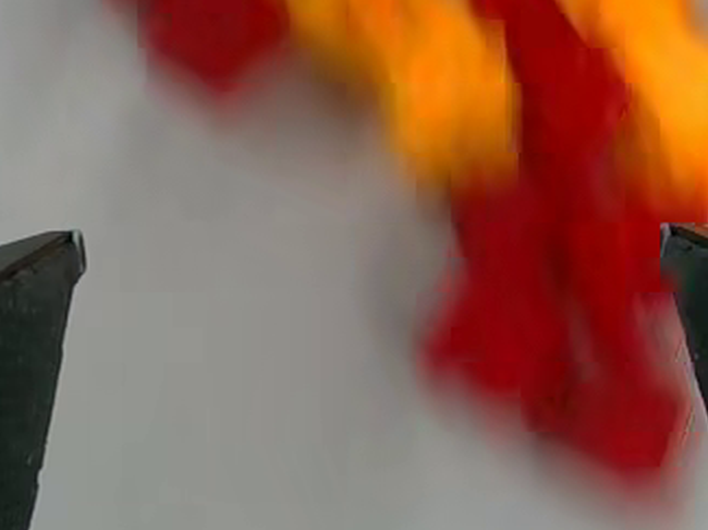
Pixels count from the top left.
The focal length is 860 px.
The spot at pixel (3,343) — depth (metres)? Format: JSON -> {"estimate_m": 0.079}
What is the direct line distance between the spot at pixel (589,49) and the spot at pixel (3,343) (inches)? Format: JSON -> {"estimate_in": 6.3}
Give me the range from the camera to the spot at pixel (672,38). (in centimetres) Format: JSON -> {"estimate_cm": 21.0}
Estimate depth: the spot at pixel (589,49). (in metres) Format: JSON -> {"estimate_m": 0.199}
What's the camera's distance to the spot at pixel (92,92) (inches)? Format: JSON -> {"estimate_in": 8.6}
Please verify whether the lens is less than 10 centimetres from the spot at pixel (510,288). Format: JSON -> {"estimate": false}
